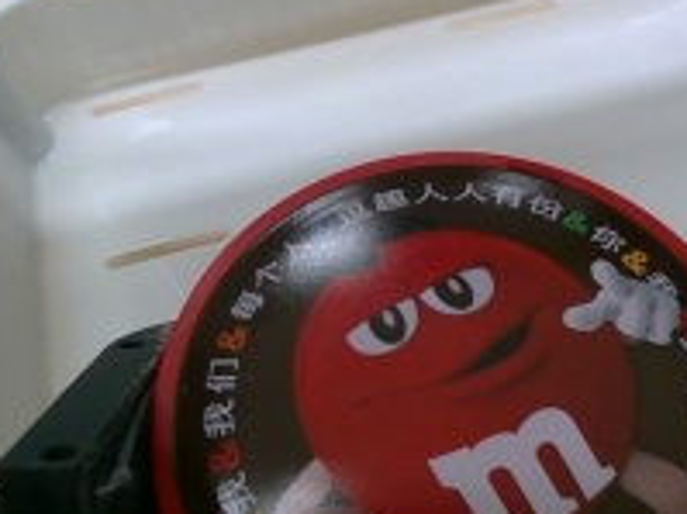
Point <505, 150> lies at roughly 22 centimetres from the camera.
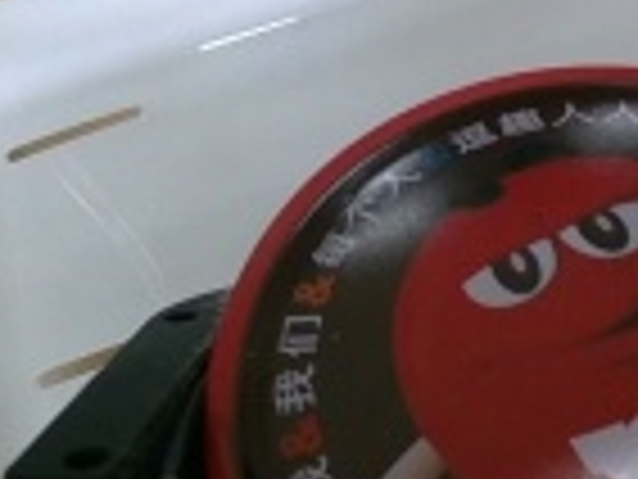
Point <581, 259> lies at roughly 8 centimetres from the camera.
